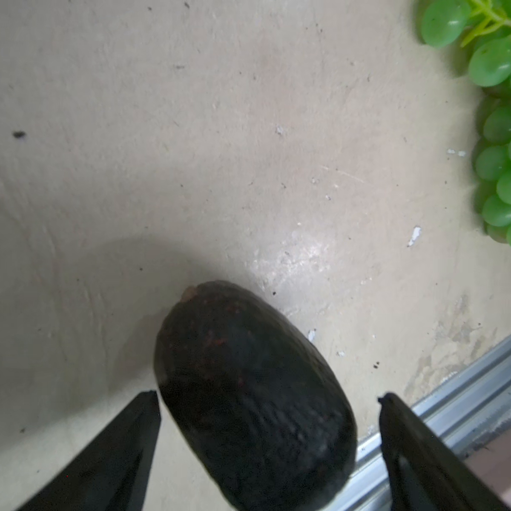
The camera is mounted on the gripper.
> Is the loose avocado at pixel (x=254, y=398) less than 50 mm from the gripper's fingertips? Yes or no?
yes
